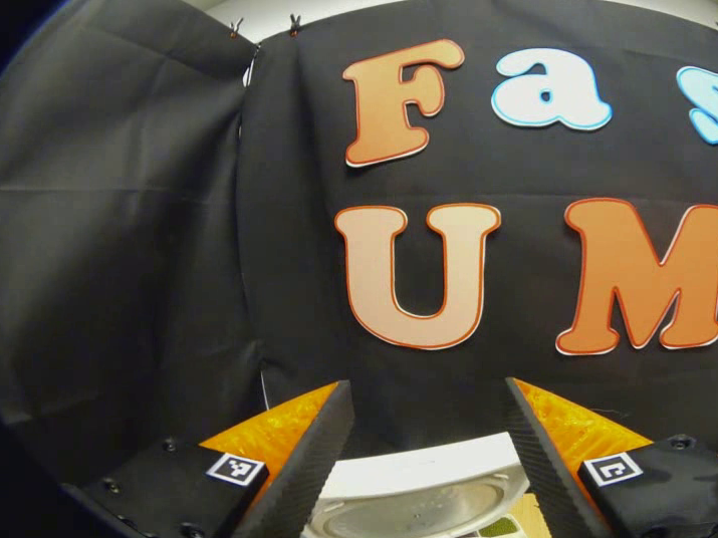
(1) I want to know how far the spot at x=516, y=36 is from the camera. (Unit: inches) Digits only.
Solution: 17.1
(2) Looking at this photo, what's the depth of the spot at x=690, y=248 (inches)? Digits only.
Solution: 12.1
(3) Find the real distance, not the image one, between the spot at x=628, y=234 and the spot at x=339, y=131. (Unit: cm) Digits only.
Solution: 61.4
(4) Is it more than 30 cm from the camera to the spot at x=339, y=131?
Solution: Yes.
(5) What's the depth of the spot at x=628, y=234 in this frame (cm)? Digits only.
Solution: 36.9
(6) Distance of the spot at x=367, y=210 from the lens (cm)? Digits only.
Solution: 61.5
